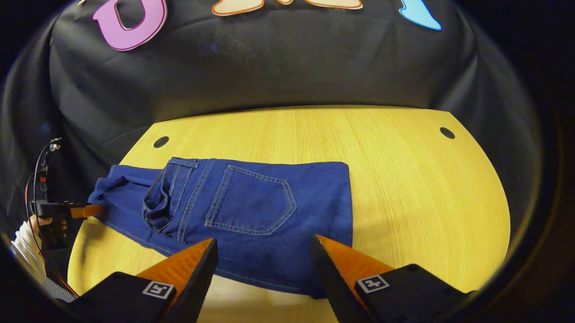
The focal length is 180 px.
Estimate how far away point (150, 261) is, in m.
0.248
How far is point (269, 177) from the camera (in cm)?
31.5
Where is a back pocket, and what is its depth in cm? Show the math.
Pixel: (252, 205)
Edges: (215, 194), (291, 215)
Size in pixels = √((291 − 215)² + (215 − 194)²) = 79 px
True size ≈ 12.4 cm
Distance = focal length × true size ÷ size in pixels = 180 × 12.4 ÷ 79 = 28.3 cm
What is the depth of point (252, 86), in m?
0.479
